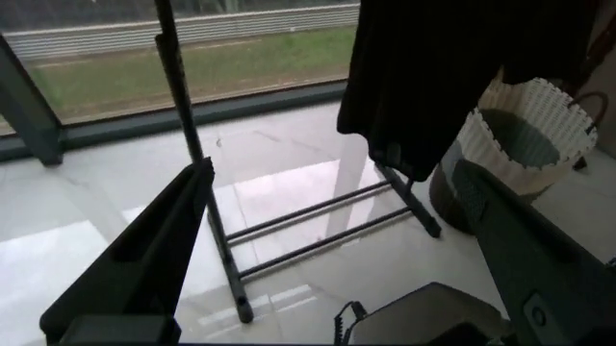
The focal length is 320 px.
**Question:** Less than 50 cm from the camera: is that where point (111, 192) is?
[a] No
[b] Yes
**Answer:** [a]

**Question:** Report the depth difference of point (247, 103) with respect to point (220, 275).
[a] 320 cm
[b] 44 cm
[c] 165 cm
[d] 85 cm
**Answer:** [b]

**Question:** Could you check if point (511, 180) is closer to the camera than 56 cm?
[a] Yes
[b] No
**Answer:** [b]

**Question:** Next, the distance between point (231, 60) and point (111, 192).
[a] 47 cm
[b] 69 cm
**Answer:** [b]

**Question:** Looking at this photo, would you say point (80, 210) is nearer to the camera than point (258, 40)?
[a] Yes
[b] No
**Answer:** [a]

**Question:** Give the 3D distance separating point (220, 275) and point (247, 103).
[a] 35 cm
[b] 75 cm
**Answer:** [b]

